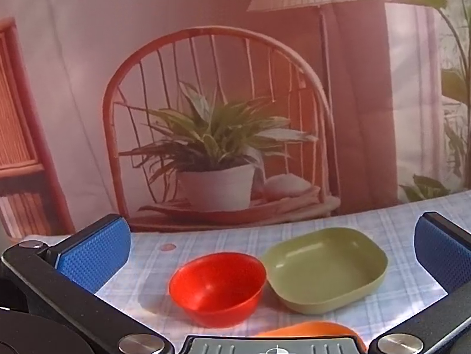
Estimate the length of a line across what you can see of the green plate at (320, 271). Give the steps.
Physical span ≈ 14.9 cm
Edges: (272, 287), (383, 251)
Span in the image = √((383 − 272)² + (287 − 251)²) = 117 px
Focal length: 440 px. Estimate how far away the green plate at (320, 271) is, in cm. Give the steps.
Distance from the camera = focal length × physical span ÷ span in the image = 440 × 14.9 ÷ 117 = 56.0 cm
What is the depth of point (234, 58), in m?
0.739
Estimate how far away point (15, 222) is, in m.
0.833
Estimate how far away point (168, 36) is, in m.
0.727
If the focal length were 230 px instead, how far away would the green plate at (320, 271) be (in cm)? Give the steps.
Distance from the camera = focal length × physical span ÷ span in the image = 230 × 14.9 ÷ 117 = 29.3 cm
